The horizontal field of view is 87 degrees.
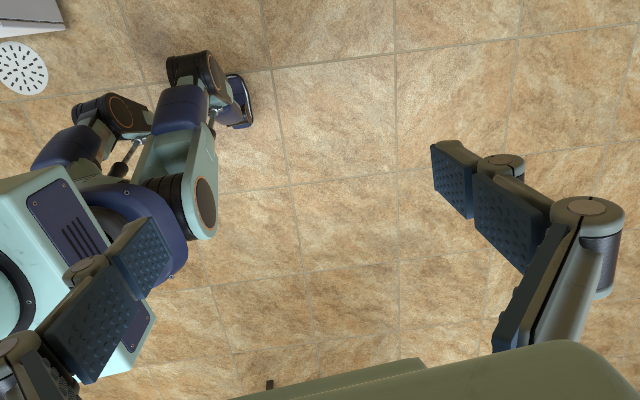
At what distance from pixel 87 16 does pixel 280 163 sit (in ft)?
2.64

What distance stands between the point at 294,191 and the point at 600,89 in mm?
1287

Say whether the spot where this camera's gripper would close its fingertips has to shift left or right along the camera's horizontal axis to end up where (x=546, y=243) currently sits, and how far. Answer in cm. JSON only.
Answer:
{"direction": "right", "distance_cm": 6.8}

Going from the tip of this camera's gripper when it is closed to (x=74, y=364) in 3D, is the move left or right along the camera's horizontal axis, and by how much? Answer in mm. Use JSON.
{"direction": "left", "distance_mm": 65}

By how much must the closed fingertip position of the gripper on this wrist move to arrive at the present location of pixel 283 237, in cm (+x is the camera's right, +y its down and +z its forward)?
(-15.3, 16.9, 136.9)

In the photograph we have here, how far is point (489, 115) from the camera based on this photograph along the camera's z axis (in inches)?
53.63

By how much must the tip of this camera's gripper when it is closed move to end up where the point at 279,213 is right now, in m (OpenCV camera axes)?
(-0.164, 0.058, 1.316)

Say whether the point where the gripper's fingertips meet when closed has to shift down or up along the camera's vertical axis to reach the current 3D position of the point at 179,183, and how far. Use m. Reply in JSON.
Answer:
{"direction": "up", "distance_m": 0.025}

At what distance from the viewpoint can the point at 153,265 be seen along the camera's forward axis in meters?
0.16

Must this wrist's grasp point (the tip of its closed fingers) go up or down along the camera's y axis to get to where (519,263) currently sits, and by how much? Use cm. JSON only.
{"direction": "down", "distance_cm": 1.9}

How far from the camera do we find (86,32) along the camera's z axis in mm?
1146

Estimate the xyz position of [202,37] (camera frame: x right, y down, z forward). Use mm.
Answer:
(-406, -561, 1176)

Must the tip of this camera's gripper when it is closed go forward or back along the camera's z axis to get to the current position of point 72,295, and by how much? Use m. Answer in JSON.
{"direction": "back", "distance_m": 0.053}

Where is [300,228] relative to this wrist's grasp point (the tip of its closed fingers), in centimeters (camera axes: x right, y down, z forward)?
(-7.5, 12.7, 135.5)

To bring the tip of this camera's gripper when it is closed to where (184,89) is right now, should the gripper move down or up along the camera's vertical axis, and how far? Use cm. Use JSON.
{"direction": "up", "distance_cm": 21.1}

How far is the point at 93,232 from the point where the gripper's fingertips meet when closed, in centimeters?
30.1

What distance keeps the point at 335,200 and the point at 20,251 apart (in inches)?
48.22

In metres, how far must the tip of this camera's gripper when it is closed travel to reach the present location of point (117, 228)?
0.33

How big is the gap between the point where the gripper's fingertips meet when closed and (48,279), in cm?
28.5

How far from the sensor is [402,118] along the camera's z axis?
1344 mm
